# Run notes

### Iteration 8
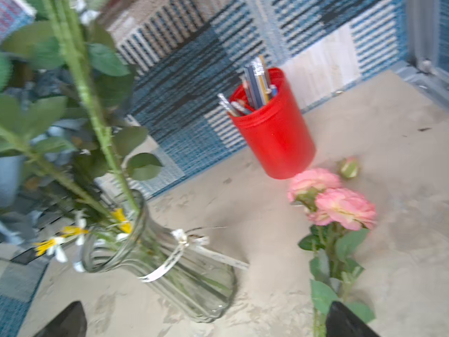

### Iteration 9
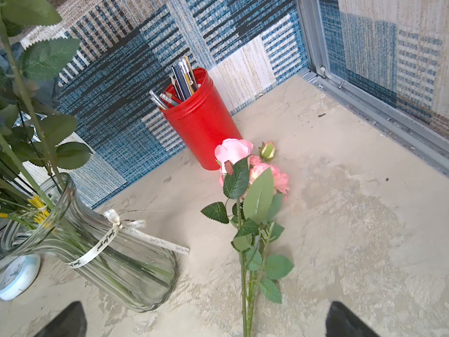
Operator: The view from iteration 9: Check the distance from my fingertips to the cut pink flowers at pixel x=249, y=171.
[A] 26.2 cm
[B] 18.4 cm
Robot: [A]
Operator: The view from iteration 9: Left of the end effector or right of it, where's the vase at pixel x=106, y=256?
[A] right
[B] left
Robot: [B]
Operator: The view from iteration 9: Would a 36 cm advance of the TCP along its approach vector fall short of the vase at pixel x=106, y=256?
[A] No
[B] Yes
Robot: [A]
